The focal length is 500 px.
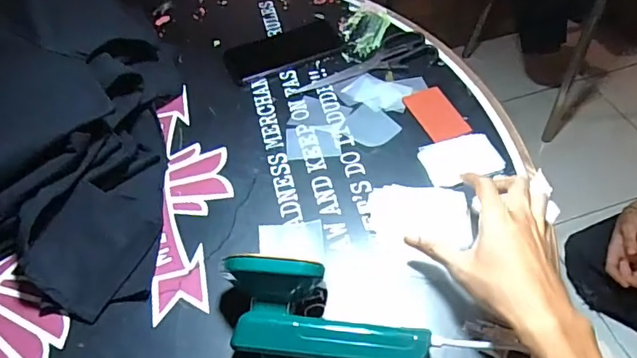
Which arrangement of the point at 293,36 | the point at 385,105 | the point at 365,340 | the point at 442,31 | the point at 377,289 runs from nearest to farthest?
the point at 365,340 < the point at 377,289 < the point at 385,105 < the point at 293,36 < the point at 442,31

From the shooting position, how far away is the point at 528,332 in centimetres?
35.9

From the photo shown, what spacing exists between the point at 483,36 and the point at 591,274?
734 millimetres

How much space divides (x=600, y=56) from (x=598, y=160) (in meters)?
0.324

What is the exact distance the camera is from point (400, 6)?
143.2cm

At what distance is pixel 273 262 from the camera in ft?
1.404

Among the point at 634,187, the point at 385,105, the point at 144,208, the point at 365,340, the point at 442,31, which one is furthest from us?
the point at 442,31

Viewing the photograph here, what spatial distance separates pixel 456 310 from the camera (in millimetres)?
464

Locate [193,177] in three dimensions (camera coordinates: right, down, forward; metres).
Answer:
(-0.145, -0.001, 0.582)

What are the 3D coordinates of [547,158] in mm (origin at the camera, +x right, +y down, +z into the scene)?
(601, -55, 1322)

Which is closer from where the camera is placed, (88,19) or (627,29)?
(88,19)

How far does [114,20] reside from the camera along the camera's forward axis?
0.684 meters

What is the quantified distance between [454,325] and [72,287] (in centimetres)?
36.6

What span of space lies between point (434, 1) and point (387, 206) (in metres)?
1.045

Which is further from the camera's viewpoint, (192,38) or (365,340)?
(192,38)

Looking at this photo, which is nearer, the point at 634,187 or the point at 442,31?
the point at 634,187

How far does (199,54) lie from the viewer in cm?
72.1

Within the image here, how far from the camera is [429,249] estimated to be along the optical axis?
1.514ft

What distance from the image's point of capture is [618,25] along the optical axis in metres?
1.478

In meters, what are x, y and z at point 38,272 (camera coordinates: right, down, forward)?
(-0.270, 0.090, 0.485)

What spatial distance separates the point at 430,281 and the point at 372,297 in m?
0.058

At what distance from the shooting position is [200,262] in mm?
513

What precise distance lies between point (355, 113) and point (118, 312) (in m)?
0.347
